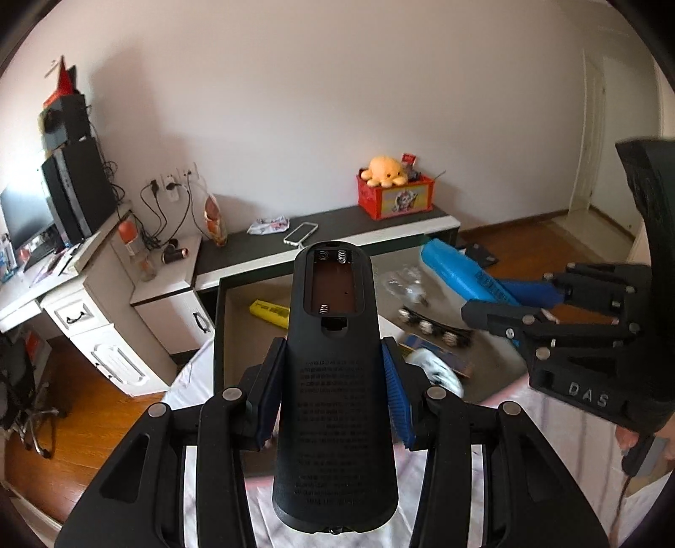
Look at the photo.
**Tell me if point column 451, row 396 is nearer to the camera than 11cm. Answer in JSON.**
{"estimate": true}

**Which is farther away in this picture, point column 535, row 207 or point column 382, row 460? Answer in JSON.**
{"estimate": "point column 535, row 207"}

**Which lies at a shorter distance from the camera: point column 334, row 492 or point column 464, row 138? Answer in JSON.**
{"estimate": "point column 334, row 492"}

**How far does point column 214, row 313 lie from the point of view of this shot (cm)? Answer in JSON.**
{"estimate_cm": 97.4}

